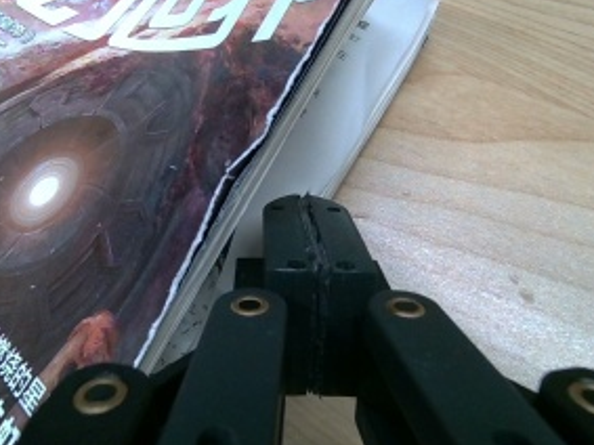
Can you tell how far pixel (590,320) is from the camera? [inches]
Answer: 4.1in
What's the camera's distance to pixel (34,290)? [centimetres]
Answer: 8.9cm
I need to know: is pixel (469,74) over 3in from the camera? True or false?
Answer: True
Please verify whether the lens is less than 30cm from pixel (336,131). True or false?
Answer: True
